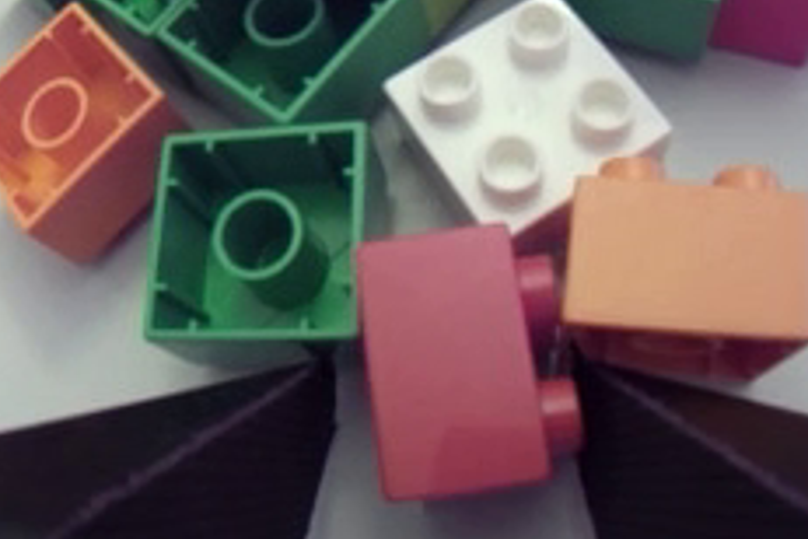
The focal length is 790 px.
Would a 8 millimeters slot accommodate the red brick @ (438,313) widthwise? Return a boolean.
false

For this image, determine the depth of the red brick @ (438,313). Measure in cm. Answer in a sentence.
From the lens, the red brick @ (438,313) is about 9.8 centimeters away.

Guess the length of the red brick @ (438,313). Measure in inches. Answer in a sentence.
The maximum extent of the red brick @ (438,313) is roughly 1.3 inches.

